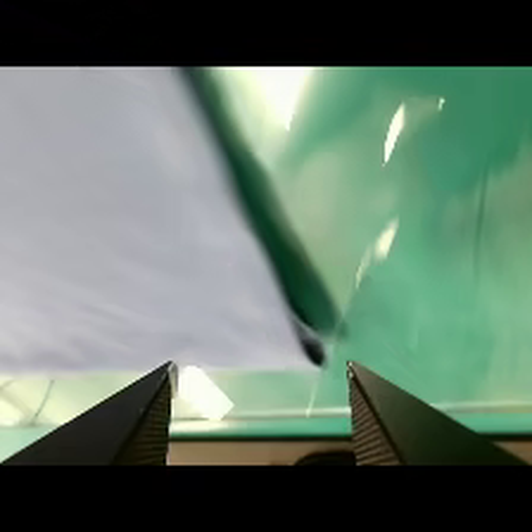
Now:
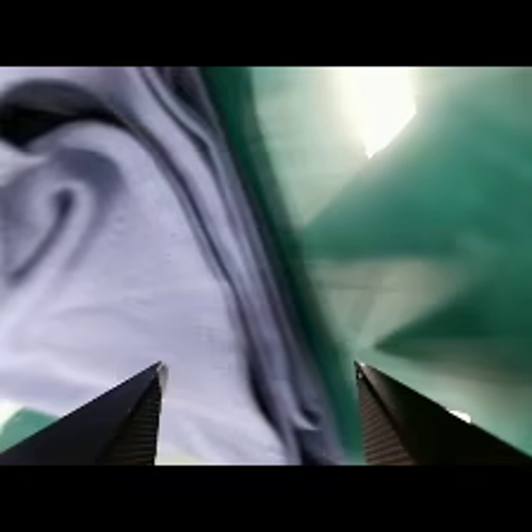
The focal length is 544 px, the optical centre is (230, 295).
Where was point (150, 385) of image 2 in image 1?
on the gripper
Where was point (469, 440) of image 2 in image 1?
on the gripper
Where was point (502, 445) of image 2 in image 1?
on the gripper
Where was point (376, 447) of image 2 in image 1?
on the gripper
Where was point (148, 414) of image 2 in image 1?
on the gripper
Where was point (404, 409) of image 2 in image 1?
on the gripper
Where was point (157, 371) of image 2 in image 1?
on the gripper
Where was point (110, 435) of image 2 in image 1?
on the gripper
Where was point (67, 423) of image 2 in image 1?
on the gripper
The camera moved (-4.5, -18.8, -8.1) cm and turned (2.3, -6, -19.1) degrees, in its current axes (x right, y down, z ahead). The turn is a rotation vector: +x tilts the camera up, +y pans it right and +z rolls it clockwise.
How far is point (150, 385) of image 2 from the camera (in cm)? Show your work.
Same point in image 1: it moves with the camera, so can't triangulate
Depth by eye: about 14.9 cm
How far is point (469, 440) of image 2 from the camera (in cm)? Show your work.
Same point in image 1: it moves with the camera, so can't triangulate
Depth by eye: about 11.1 cm
